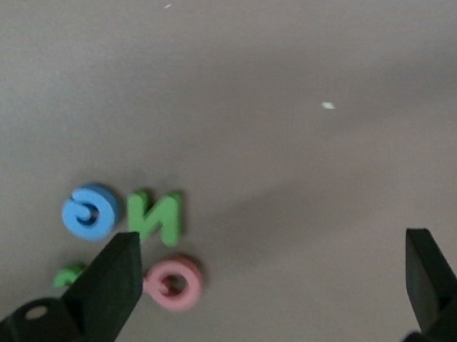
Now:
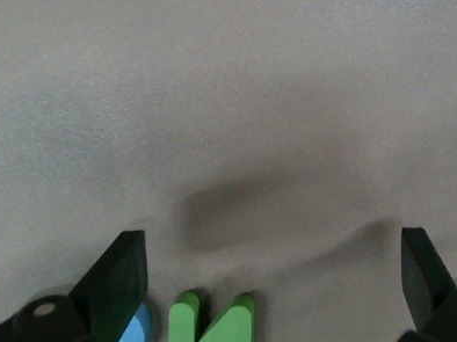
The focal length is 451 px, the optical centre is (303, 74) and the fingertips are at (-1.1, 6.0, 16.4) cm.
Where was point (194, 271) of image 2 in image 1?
[143, 177]
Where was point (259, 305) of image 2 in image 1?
[183, 198]
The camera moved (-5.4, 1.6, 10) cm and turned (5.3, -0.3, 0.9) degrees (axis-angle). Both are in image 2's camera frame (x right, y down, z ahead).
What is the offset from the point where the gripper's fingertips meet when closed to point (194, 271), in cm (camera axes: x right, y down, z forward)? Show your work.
In image 1: (143, 177)
Lens distortion: small
Corrected for the turn = (143, 177) rotated by (-5.3, 0.3, -0.9) degrees = (144, 224)
Parallax in x = 144 - 194 = -50 px
Pixels from centre = 144 - 303 = -159 px
Depth = (focal length × move right - pixels from centre × move ahead) / parallax = (451 × (-5.4) - (-159) × 10) / (-50) = (-2435.4 - (-1590)) / (-50) = -845.4 / (-50) = 16.9 cm
Right of the camera = (x - centre x) × depth / focal length = (194 - 303) × 16.9 / 451 = -4.1 cm
Down from the camera = (y - centre y) × depth / focal length = (271 - 74) × 16.9 / 451 = 7.4 cm
From the fingertips = (right, down, depth) - fingertips = (-4.1, 7.4, 16.9) - (-1.1, 6.0, 16.4) = (-3.0, 1.4, 0.5) cm
Between the fingers? maybe
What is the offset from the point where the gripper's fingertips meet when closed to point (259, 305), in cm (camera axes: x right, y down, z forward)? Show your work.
In image 1: (183, 198)
Lens distortion: small
Corrected for the turn = (183, 198) rotated by (-5.3, 0.3, -0.9) degrees = (184, 246)
Parallax in x = 184 - 259 = -75 px
Pixels from centre = 184 - 303 = -119 px
Depth = (focal length × move right - pixels from centre × move ahead) / parallax = (451 × (-5.4) - (-119) × 10) / (-75) = (-2435.4 - (-1190)) / (-75) = -1245.4 / (-75) = 16.6 cm
Right of the camera = (x - centre x) × depth / focal length = (259 - 303) × 16.6 / 451 = -1.6 cm
Down from the camera = (y - centre y) × depth / focal length = (305 - 74) × 16.6 / 451 = 8.5 cm
From the fingertips = (right, down, depth) - fingertips = (-1.6, 8.5, 16.6) - (-1.1, 6.0, 16.4) = (-0.5, 2.5, 0.2) cm
Between the fingers? no
